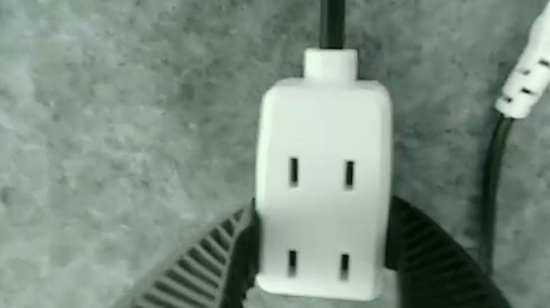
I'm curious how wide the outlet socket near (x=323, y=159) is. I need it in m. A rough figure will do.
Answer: About 0.03 m, judging by the image.
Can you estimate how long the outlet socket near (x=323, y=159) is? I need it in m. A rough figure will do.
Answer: I make the outlet socket near (x=323, y=159) about 0.06 m.
